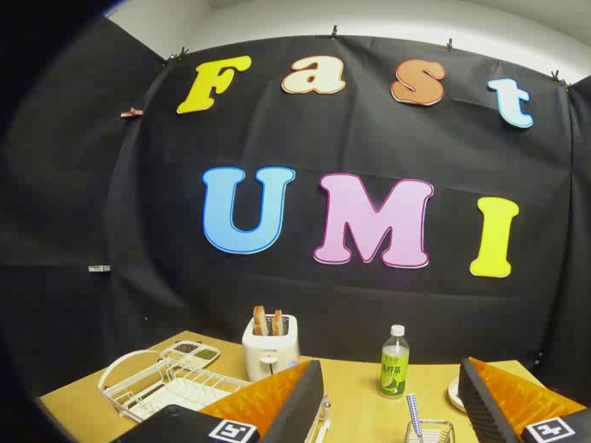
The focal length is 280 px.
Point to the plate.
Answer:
(453, 394)

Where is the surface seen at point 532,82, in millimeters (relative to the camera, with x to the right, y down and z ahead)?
(860, -718, 709)

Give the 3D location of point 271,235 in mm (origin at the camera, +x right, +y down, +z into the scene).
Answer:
(-76, 47, 858)

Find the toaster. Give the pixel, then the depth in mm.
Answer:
(270, 345), 536 mm

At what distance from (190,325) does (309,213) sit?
0.66 m

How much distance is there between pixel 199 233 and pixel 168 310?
1.232ft

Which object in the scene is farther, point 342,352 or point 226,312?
point 226,312

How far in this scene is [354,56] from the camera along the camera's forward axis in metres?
0.86

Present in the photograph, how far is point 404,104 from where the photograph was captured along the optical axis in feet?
2.65

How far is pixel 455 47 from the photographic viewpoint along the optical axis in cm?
79.9

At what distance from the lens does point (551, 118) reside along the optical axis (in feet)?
2.24

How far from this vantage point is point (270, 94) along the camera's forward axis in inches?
35.93

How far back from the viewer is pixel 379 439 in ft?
1.17

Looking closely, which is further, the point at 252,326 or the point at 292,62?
the point at 292,62

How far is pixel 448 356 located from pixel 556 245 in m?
0.60

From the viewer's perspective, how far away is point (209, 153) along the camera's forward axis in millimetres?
938

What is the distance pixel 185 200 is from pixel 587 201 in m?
1.42

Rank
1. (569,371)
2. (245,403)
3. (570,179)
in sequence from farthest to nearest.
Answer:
(570,179) > (569,371) > (245,403)

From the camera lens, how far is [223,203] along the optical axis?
2.962 feet
